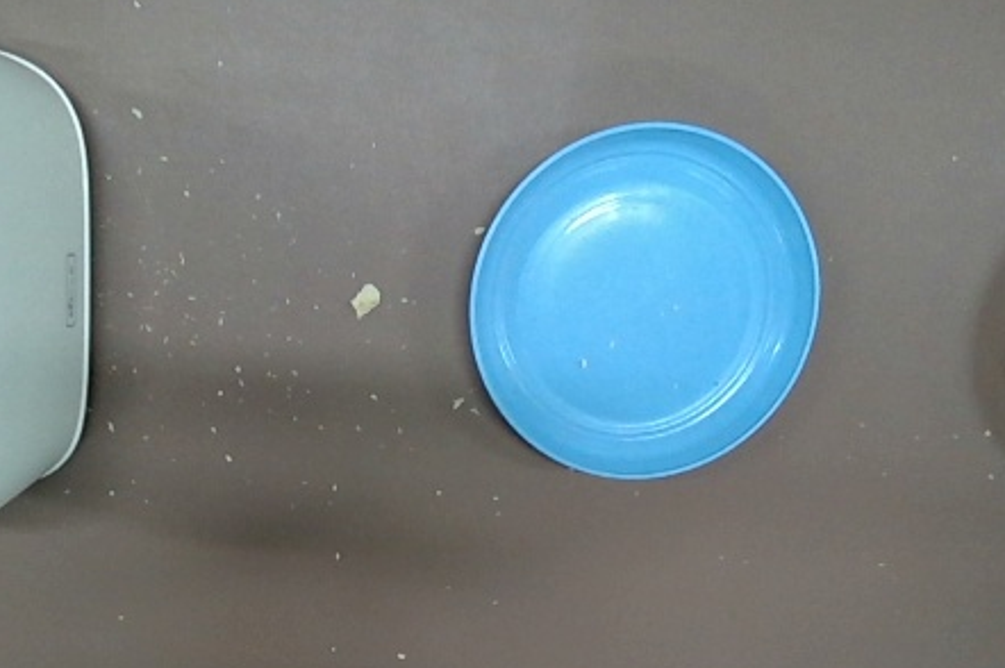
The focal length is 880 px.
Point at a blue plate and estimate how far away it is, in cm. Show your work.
Location: (644, 289)
Opposite edges: (516, 429), (773, 172)
Apparent size = √((773 - 516)² + (429 - 172)²) = 363 px
Physical size ≈ 19.8 cm
Distance = focal length · physical size / apparent size = 880 · 19.8 / 363 = 48.0 cm
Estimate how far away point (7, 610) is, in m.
0.539
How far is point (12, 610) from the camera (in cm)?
54.0
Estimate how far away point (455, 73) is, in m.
0.476
